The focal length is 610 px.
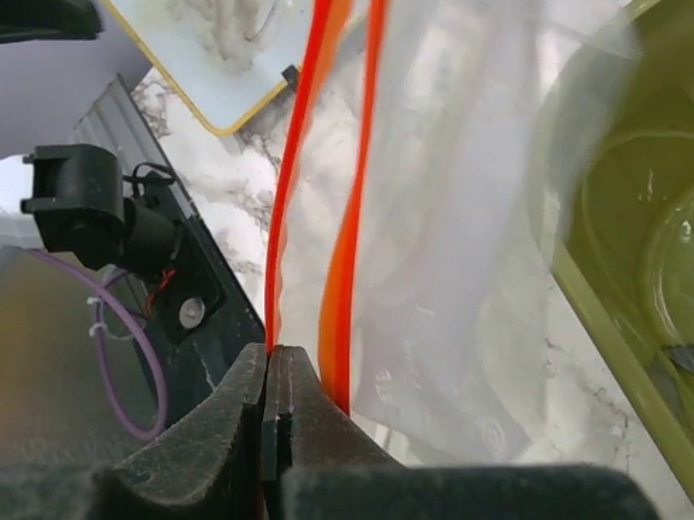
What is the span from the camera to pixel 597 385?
13.95 inches

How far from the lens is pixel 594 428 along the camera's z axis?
347mm

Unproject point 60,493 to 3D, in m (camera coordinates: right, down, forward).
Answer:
(-0.016, 0.013, 0.031)

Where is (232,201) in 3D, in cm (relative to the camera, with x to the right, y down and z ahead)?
(-10.7, -5.4, 56.5)

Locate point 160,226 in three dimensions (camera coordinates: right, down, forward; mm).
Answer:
(-170, -30, 546)

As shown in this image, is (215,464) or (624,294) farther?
(624,294)

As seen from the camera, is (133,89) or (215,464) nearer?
(215,464)

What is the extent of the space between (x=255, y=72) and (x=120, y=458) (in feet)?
1.197

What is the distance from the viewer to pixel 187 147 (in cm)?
63.0

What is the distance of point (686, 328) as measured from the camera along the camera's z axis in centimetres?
32.1

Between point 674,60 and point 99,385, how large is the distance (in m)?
0.533

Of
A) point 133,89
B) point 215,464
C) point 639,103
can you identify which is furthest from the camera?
point 133,89

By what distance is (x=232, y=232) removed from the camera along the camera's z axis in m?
0.552

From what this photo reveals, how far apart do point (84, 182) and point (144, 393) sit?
197 millimetres

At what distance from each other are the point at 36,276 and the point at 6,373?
0.118 m

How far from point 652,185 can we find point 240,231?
13.38 inches

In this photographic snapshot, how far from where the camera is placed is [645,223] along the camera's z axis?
1.069 ft

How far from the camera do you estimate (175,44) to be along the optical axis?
541mm

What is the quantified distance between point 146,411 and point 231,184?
0.729 ft

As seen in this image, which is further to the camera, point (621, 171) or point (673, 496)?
point (673, 496)

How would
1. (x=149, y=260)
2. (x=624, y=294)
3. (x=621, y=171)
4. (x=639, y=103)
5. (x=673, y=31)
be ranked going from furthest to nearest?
(x=149, y=260) → (x=624, y=294) → (x=621, y=171) → (x=639, y=103) → (x=673, y=31)

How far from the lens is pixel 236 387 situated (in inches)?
4.28

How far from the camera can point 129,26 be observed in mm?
539
